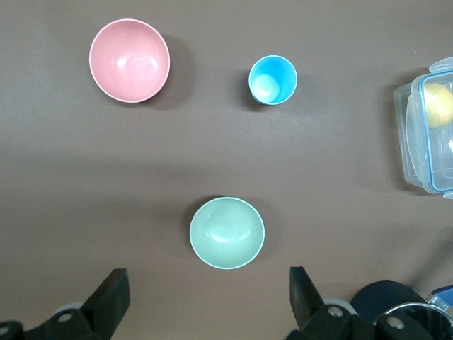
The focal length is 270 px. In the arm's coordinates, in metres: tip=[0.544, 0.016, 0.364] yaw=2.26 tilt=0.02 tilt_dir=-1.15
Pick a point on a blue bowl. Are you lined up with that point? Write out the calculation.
Blue bowl: at (272, 76)
Where the gripper would land: (224, 180)
Error right in the picture ≈ 0.092 m
Error up in the picture ≈ 0.193 m
Picture right, in the arm's axes = (cos(yaw), sin(yaw)) = (cos(2.26), sin(2.26)) = (-0.636, 0.772)
Picture up, in the arm's axes = (-sin(yaw), cos(yaw)) = (-0.772, -0.636)
Move = error right × picture right + error up × picture up = 0.092 × (-0.636, 0.772) + 0.193 × (-0.772, -0.636) = (-0.208, -0.052) m
New position = tip + move = (0.544, 0.016) + (-0.208, -0.052) = (0.336, -0.036) m
Length of the move = √((-0.208)² + (-0.052)²) = 0.214 m
Lined up (within 0.02 m)? 0.214 ≥ 0.02, so no
